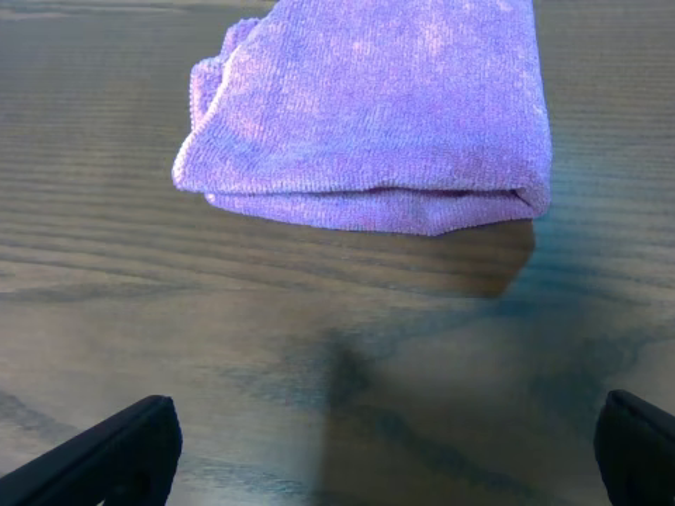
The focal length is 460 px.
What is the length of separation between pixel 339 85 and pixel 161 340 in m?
0.132

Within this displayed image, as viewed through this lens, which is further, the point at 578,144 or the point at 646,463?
the point at 578,144

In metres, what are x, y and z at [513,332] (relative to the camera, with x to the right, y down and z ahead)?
(0.068, 0.031, 0.171)

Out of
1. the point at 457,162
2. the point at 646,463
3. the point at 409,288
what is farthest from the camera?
the point at 409,288

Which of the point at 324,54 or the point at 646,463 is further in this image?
the point at 324,54

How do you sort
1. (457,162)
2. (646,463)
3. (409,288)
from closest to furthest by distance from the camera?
(646,463) → (457,162) → (409,288)

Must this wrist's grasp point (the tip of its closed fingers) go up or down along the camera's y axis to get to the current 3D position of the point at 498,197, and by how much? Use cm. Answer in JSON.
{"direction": "up", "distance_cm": 5.6}

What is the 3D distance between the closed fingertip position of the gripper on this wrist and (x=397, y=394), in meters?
0.079

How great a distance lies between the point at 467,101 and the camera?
0.175m

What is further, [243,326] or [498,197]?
[243,326]

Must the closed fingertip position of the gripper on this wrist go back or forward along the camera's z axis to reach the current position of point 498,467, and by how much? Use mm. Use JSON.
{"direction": "forward", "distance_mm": 58}

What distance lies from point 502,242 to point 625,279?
4.9 centimetres

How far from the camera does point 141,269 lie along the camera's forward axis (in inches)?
8.51

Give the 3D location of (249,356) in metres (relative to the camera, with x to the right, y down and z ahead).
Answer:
(-0.035, 0.042, 0.188)

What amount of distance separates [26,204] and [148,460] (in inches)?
8.14

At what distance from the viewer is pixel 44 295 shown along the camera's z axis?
220 millimetres

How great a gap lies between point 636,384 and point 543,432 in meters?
0.038

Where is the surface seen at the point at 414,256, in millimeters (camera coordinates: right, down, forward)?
(33, 2, 192)

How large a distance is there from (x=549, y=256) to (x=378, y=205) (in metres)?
0.073

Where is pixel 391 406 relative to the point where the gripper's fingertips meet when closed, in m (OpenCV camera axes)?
(0.012, 0.023, 0.074)

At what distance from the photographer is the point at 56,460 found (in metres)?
0.073

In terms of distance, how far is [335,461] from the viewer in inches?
6.47

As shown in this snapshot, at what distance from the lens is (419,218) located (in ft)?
0.607

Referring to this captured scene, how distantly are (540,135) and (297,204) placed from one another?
99 mm

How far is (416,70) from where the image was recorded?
7.41 inches

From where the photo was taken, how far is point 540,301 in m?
0.174

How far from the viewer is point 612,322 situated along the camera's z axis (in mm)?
164
